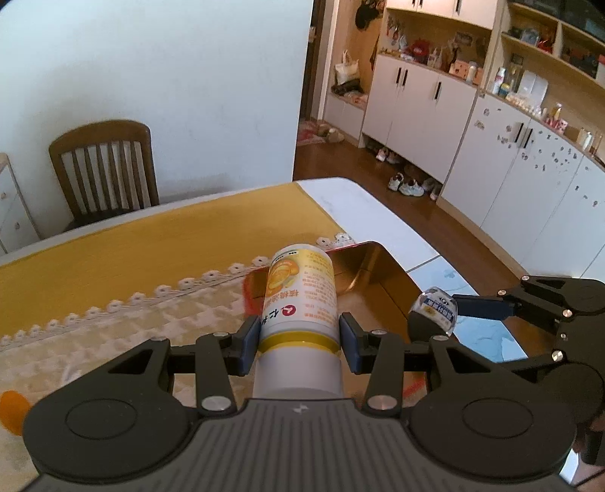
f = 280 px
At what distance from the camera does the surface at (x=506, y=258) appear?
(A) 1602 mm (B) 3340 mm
A
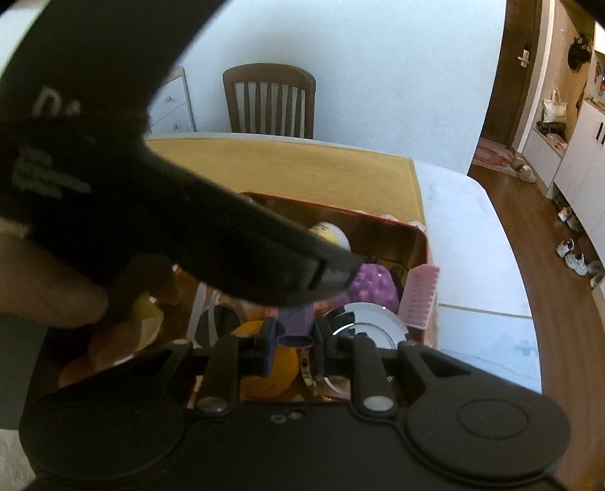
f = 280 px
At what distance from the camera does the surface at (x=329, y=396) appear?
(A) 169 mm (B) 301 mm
A
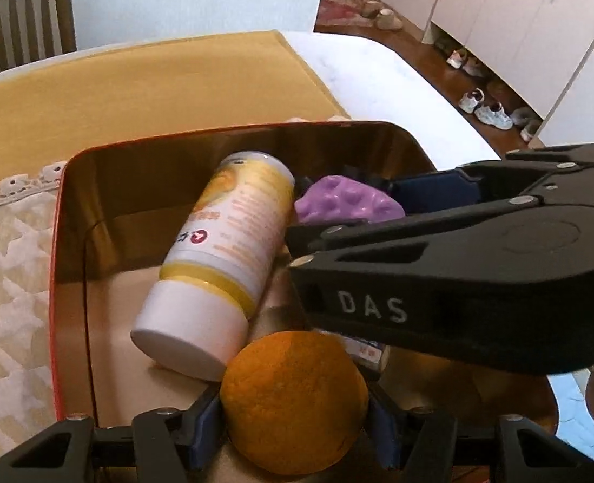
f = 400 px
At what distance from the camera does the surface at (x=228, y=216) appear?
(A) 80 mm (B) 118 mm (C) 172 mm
C
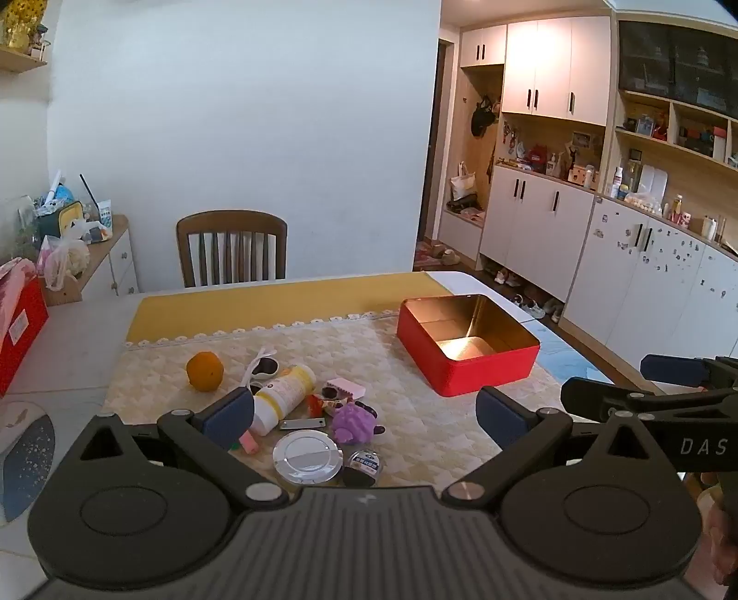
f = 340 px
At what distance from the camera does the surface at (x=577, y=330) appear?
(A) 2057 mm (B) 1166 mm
A
